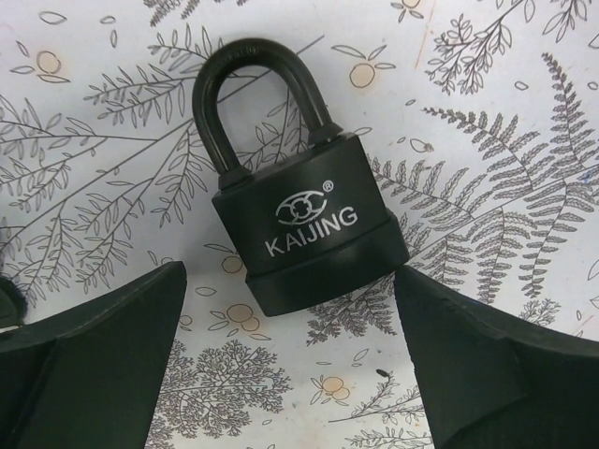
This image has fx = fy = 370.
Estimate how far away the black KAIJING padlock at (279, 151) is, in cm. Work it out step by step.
Real span: about 9.0 cm
Edges: (234, 41), (340, 295)
Span in the image = sqrt((340 - 234)^2 + (295 - 41)^2) = 275 px
Distance = focal length * real span / span in the image = 370 * 9.0 / 275 = 12.1 cm
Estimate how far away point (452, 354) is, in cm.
9.6
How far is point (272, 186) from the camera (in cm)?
11.6
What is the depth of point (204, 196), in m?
0.142
